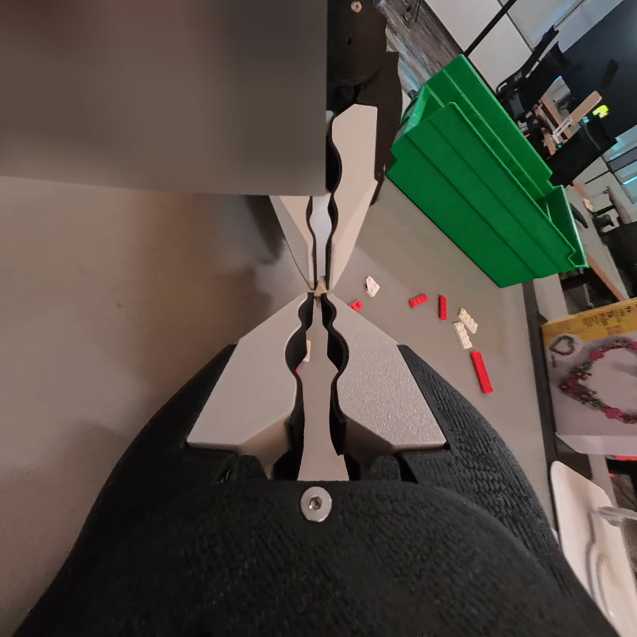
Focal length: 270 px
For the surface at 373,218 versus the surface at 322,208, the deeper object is the surface at 373,218.
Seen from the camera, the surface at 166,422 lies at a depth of 70 mm.
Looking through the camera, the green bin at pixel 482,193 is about 325 mm away.
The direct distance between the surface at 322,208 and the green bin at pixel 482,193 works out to 209 mm.
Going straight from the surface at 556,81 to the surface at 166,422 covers 7524 mm.
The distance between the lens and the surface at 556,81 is 4690 mm.
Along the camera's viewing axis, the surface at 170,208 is 183 mm out.
